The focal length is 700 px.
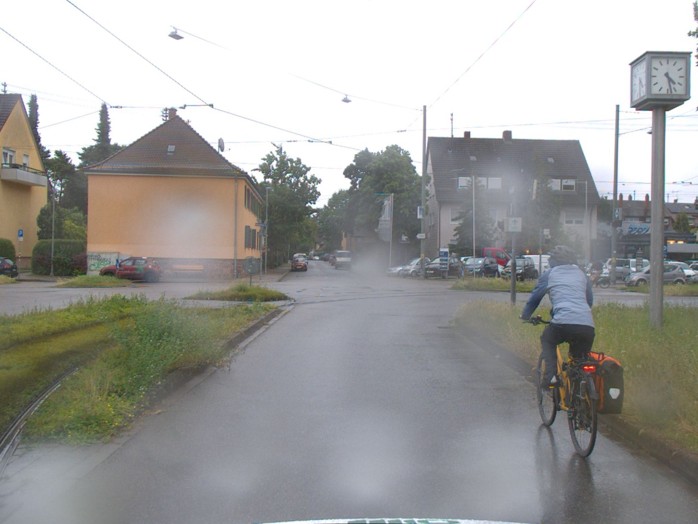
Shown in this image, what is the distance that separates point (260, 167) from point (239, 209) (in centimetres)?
2561

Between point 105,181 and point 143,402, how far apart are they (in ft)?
143

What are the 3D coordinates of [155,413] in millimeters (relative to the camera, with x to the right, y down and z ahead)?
(-1857, 1383, 6831)

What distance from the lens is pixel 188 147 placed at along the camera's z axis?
4957 cm

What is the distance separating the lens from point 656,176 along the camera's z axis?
12.2 meters

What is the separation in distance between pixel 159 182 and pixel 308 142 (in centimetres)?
2384

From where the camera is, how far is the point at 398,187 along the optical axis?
210ft

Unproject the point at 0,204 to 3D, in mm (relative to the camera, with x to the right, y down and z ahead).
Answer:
(-26456, -4164, 54153)

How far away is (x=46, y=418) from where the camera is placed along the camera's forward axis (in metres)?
6.22

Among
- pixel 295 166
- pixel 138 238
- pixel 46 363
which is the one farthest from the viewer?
pixel 295 166

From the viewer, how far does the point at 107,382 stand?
7278 millimetres

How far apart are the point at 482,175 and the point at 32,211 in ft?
135

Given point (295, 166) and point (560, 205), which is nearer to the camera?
point (560, 205)

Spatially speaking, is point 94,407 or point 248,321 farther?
point 248,321

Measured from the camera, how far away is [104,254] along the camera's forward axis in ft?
154

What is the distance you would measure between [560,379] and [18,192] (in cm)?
5880

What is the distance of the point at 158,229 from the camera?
47798 mm

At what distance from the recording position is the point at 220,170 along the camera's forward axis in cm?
4826

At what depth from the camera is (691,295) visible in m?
31.9

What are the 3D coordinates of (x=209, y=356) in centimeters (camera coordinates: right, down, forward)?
(-172, 111, 874)

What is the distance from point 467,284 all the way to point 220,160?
21562mm

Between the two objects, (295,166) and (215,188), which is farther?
(295,166)

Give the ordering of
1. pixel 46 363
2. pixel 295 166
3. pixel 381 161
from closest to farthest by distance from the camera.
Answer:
pixel 46 363, pixel 381 161, pixel 295 166
